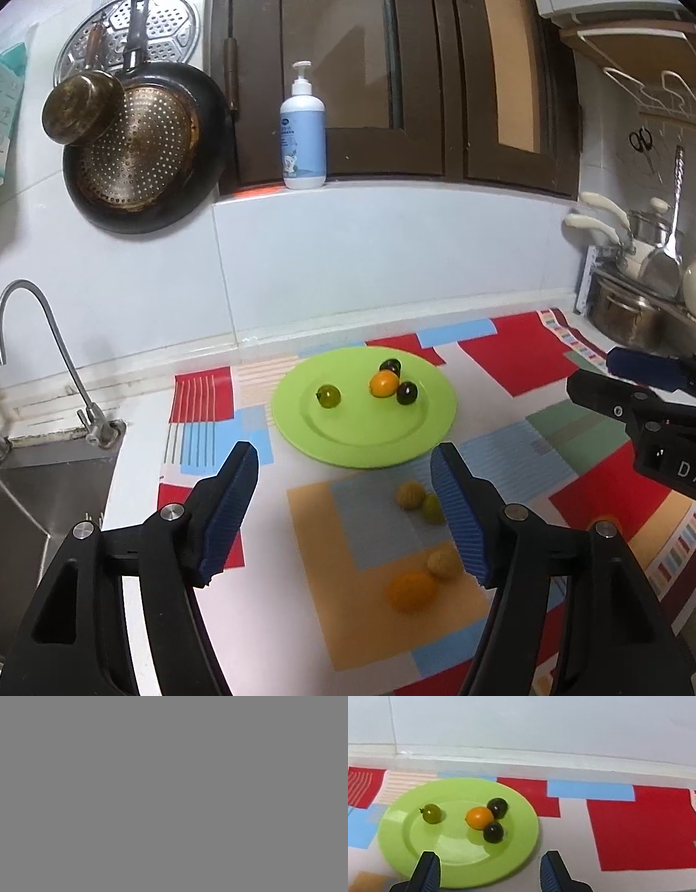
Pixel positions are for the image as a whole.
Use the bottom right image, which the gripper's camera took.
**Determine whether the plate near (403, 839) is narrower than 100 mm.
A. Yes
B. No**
B

